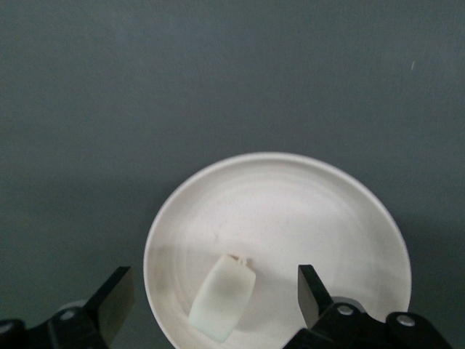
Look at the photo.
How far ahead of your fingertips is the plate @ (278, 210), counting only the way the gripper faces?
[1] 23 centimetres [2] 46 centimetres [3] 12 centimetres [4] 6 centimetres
4
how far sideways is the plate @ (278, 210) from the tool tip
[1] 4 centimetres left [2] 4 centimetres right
2
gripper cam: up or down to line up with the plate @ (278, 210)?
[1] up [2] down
1
